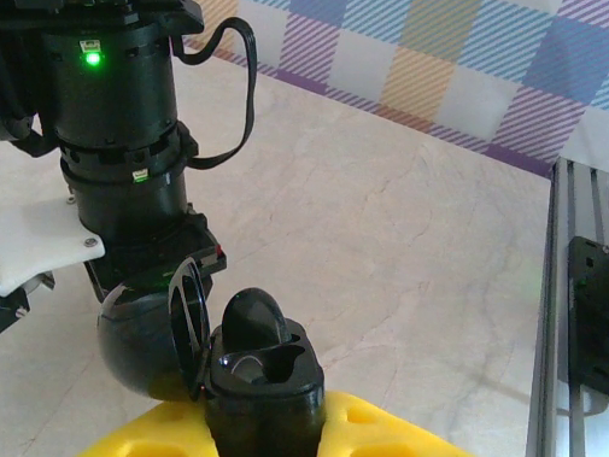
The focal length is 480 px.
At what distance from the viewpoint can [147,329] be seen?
69mm

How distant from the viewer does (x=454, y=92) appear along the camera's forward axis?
0.704 meters

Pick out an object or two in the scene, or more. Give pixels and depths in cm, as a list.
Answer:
- glossy black charging case [261, 402]: 6.8 cm

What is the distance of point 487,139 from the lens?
717 millimetres

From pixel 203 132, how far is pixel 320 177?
0.148 m

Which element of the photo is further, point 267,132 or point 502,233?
point 267,132

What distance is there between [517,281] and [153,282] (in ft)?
1.422

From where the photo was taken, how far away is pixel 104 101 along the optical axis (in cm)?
18.7

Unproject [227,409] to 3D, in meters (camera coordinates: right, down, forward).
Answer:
(-0.012, 0.027, 0.069)

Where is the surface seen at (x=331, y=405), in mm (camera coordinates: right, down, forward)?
(4, 30, 81)

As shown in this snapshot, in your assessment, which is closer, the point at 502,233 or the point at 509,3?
the point at 502,233

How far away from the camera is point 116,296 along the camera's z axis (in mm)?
77

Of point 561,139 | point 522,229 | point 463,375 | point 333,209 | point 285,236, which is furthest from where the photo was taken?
point 561,139

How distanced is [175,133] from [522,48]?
1.893 feet

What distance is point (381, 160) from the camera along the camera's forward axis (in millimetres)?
577

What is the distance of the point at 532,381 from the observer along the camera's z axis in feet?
1.165

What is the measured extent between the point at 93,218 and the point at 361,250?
0.860 ft

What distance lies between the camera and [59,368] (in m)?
0.278
